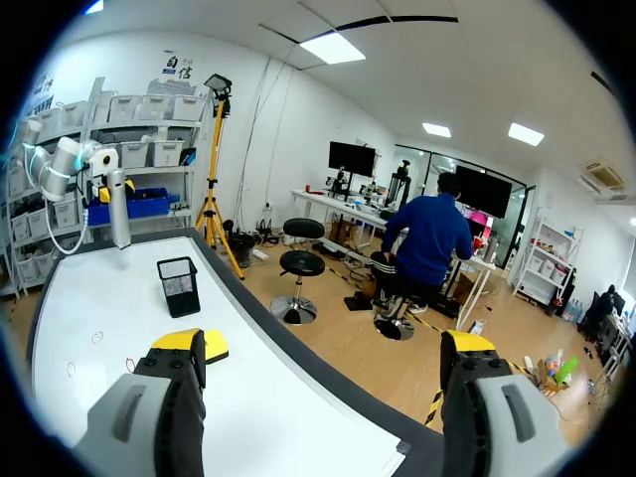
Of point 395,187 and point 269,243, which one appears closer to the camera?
point 269,243

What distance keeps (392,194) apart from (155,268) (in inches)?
162.86

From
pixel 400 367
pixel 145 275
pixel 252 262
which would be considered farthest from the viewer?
pixel 252 262

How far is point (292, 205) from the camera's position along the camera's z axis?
2742 millimetres

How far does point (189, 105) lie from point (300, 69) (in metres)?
1.995

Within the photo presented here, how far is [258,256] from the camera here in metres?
2.289

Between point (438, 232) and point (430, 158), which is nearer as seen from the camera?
point (438, 232)

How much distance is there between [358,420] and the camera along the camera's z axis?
22.6cm

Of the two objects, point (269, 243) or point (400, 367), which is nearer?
point (400, 367)

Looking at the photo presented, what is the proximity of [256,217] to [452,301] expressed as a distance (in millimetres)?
2848

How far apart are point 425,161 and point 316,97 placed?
3.636m

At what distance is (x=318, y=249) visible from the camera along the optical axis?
2912 millimetres

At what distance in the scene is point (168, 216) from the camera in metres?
1.500

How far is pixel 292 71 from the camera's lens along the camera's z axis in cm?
235.4

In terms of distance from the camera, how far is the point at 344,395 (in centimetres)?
27.4

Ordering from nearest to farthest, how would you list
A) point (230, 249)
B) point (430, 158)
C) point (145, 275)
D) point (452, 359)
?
1. point (452, 359)
2. point (145, 275)
3. point (230, 249)
4. point (430, 158)

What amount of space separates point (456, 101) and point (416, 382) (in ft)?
11.666

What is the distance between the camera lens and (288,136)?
2851 mm

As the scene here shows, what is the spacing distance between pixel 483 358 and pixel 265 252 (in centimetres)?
254.8

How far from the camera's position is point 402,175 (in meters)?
3.901

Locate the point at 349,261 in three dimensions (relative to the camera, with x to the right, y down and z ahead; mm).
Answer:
(342, 242, 2714)

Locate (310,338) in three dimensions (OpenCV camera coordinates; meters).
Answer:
(-0.088, 0.670, 1.370)

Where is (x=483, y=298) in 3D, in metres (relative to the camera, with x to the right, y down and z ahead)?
(2.340, 0.807, 2.320)
